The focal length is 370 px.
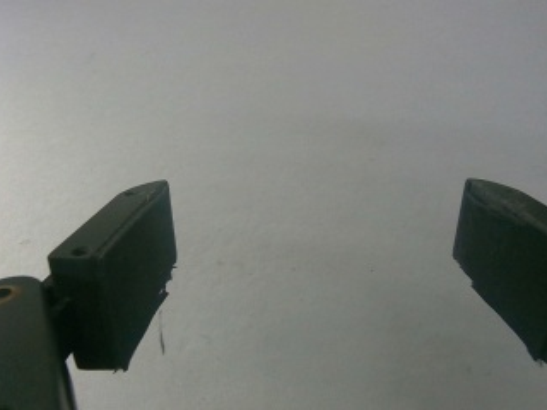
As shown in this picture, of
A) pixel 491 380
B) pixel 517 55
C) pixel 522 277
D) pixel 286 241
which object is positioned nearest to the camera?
pixel 522 277

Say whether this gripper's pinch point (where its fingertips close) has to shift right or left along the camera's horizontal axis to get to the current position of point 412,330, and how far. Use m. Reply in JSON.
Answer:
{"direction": "right", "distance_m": 0.035}

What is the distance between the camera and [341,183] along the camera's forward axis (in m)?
0.160

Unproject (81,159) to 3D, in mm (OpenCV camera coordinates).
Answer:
(-92, -22, 182)

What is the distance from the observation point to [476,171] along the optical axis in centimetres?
15.5

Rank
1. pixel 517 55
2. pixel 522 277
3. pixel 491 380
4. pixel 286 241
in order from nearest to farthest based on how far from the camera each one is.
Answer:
pixel 522 277 → pixel 491 380 → pixel 286 241 → pixel 517 55

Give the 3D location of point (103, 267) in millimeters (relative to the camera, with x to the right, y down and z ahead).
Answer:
(-30, 11, 68)

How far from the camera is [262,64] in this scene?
20.2 cm

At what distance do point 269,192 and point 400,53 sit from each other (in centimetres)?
10.8

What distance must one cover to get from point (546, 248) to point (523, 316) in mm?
16

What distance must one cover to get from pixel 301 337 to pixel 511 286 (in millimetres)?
73

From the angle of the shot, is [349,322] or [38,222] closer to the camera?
[349,322]

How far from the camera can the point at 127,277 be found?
76 millimetres

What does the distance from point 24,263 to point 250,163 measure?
103mm

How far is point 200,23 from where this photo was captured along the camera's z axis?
0.225 meters

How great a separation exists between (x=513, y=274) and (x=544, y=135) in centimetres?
11.8

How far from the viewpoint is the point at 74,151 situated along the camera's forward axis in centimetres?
18.5

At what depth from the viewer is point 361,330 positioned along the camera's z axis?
0.129 metres

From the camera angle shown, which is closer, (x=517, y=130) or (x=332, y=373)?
(x=332, y=373)

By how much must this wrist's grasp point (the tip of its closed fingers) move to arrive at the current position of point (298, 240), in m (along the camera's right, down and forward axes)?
(-0.003, 0.008, 0.037)

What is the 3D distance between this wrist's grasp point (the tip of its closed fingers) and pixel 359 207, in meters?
0.047

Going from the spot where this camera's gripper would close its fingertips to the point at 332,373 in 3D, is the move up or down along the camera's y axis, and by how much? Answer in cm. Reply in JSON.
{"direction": "down", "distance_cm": 5.0}

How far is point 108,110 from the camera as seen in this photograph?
0.644 feet

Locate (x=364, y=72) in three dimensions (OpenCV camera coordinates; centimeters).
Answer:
(4.8, -6.9, 19.1)

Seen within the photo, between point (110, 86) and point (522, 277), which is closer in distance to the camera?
point (522, 277)

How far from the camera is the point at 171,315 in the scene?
139 millimetres

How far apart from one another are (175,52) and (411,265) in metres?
0.172
